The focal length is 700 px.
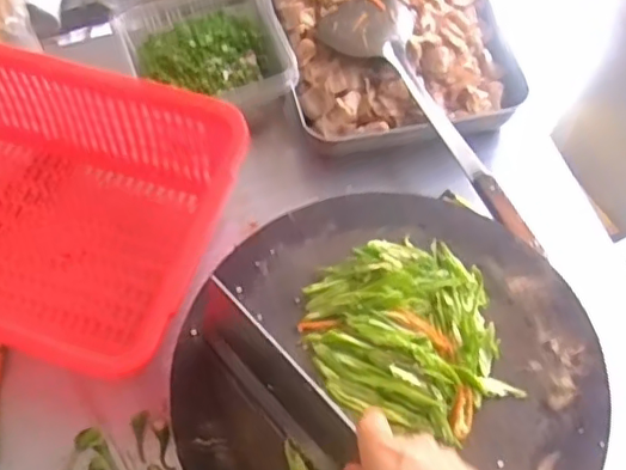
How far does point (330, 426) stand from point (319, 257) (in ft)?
0.612

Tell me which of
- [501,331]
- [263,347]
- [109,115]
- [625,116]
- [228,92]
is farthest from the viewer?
[625,116]

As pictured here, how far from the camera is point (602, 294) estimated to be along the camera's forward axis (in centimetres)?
68.0

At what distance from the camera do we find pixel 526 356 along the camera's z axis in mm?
560

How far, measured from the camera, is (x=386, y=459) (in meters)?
0.405

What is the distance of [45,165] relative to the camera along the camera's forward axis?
72.5cm

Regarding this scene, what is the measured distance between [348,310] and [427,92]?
0.254 metres

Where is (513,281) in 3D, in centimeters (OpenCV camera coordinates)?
(17.3, 4.1, 59.9)

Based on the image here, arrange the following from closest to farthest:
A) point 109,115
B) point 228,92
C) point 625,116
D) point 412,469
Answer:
point 412,469, point 109,115, point 228,92, point 625,116

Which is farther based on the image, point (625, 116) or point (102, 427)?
point (625, 116)

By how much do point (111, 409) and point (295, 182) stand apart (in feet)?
0.982

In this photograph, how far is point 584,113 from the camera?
1.497 meters

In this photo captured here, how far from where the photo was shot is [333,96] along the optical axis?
70.9 centimetres

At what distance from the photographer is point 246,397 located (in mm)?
546

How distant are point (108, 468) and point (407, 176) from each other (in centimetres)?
39.8

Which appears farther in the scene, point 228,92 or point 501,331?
point 228,92

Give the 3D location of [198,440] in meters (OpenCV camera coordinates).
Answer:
(-0.088, 0.160, 0.532)

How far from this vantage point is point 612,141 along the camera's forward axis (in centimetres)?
144.9

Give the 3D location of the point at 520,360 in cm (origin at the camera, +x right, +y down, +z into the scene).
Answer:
(16.9, 10.3, 55.8)

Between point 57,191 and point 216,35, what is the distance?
0.231 meters

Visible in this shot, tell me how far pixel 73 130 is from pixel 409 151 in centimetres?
33.8

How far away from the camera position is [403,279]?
568mm
